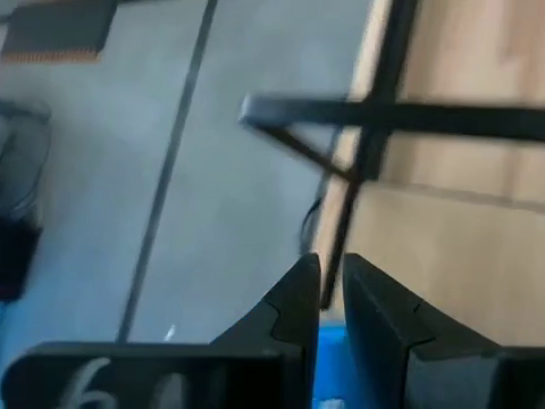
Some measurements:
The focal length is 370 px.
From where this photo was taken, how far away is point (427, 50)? approx. 0.283 metres
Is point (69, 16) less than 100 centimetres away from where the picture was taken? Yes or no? no
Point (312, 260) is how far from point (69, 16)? approx. 3.092 metres
